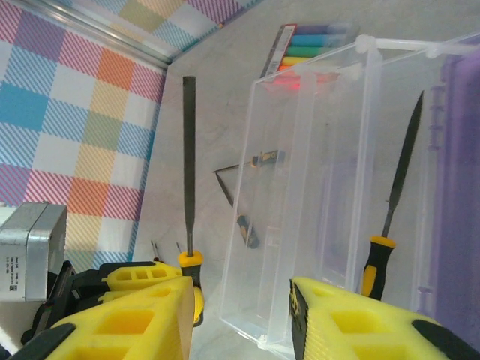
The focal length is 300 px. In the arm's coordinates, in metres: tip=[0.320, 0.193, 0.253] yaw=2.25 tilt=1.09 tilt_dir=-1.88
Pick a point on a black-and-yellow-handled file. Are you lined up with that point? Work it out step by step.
Black-and-yellow-handled file: pixel (382, 245)
Going straight down, the gripper lands at: (452, 292)
Offset right in the image: about -0.015 m
Offset up in the image: about 0.032 m
Image right, in the arm's axes = (cos(yaw), sin(yaw)) = (cos(2.25), sin(2.25)) = (-0.628, 0.778)
Image up, in the arm's axes = (-sin(yaw), cos(yaw)) = (-0.778, -0.628)
Move = offset right * image right + offset up * image up = -0.015 * (-0.628, 0.778) + 0.032 * (-0.778, -0.628) = (-0.015, -0.032) m
New position = tip + move = (0.320, 0.193) + (-0.015, -0.032) = (0.305, 0.161) m
Distance to move = sqrt((-0.015)^2 + (-0.032)^2) = 0.035 m
Lined up (within 0.02 m)? 0.035 >= 0.02, so no
